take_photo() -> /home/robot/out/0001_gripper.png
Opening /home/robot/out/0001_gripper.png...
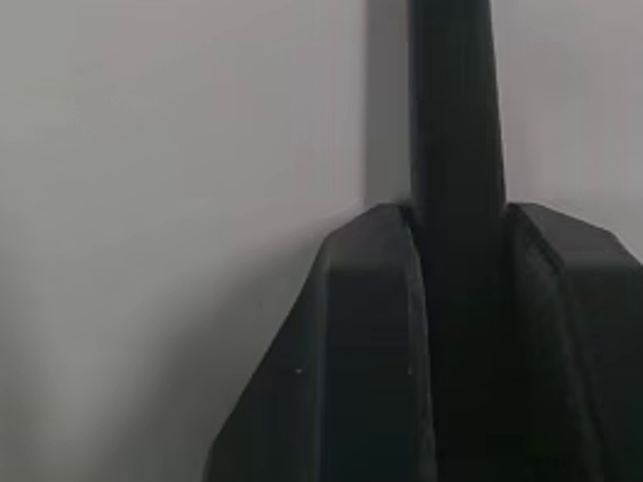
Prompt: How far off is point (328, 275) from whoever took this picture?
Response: From the look of it, point (328, 275) is 7.8 centimetres from the camera.

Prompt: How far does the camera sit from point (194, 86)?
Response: Measured from the camera, point (194, 86) is 10.7 centimetres away.

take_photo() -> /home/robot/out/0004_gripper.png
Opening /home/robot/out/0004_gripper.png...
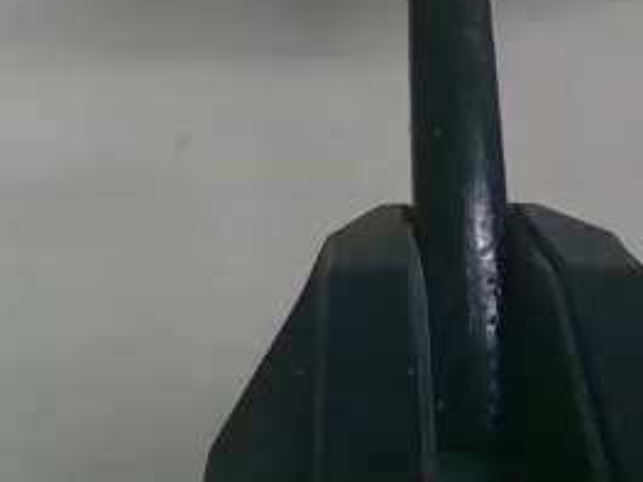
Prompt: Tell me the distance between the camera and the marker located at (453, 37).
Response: From the lens, the marker located at (453, 37) is about 10.2 centimetres away.

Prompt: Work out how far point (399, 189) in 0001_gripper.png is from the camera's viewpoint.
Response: Point (399, 189) in 0001_gripper.png appears at a camera distance of 10.1 centimetres.

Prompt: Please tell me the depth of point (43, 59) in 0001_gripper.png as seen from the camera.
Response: The distance between the lens and point (43, 59) in 0001_gripper.png is 10.9 centimetres.

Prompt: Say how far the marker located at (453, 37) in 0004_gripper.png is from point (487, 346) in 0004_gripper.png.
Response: The actual distance between the marker located at (453, 37) in 0004_gripper.png and point (487, 346) in 0004_gripper.png is close to 3.5 centimetres.

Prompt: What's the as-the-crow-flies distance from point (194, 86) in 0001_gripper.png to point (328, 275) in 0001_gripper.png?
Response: Measured in 3D, the distance from point (194, 86) in 0001_gripper.png to point (328, 275) in 0001_gripper.png is 3.8 centimetres.

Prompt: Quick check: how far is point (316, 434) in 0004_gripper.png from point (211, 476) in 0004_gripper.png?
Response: A straight line from point (316, 434) in 0004_gripper.png to point (211, 476) in 0004_gripper.png would be 0.8 centimetres long.

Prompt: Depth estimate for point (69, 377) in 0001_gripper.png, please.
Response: Point (69, 377) in 0001_gripper.png appears at a camera distance of 9.4 centimetres.

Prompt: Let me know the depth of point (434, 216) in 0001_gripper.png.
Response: The range from the camera to point (434, 216) in 0001_gripper.png is 9.3 centimetres.

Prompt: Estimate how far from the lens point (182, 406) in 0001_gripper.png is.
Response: The depth of point (182, 406) in 0001_gripper.png is 9.2 centimetres.

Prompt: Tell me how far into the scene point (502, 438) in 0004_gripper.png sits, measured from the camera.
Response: The camera sees point (502, 438) in 0004_gripper.png at a depth of 8.3 centimetres.

